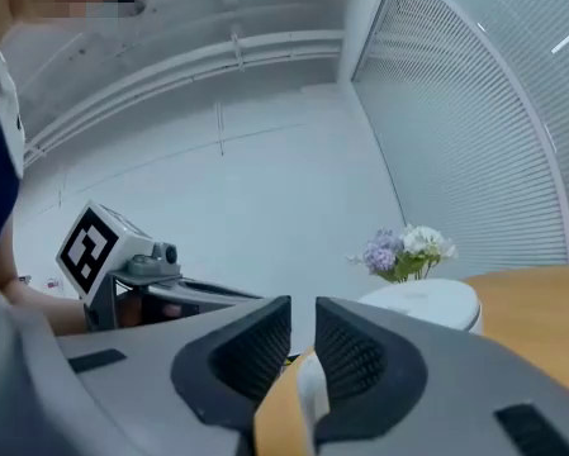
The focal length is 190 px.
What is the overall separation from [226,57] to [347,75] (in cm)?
120.5

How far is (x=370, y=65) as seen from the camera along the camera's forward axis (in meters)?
1.105

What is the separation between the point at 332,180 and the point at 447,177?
99.3cm

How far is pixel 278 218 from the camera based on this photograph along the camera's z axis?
5.472ft

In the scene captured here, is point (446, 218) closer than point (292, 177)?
Yes

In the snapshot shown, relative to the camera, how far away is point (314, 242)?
1636 millimetres

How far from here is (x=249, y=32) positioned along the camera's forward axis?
151.0 centimetres

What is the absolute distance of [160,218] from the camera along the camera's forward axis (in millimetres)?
1701

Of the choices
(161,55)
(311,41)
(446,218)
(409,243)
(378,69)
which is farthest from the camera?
(161,55)

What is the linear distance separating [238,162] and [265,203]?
1.549 feet

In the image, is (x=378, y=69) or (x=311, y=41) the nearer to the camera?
(x=378, y=69)

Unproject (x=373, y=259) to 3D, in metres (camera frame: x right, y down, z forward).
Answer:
(0.192, 0.072, 0.394)

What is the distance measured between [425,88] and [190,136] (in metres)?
2.062

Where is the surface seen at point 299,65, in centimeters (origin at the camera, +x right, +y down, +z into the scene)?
(13.8, -193.5, 178.2)

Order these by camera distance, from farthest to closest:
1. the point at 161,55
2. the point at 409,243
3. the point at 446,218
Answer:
the point at 161,55, the point at 446,218, the point at 409,243

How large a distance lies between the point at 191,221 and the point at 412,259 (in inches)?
68.65

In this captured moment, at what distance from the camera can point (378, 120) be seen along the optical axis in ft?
4.265

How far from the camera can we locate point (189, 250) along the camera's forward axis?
5.500 ft

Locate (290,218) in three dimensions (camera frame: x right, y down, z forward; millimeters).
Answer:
(54, -81, 1663)

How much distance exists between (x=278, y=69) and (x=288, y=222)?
181.0 centimetres

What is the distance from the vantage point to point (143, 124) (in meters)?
1.774

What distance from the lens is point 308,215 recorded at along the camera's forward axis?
1657mm
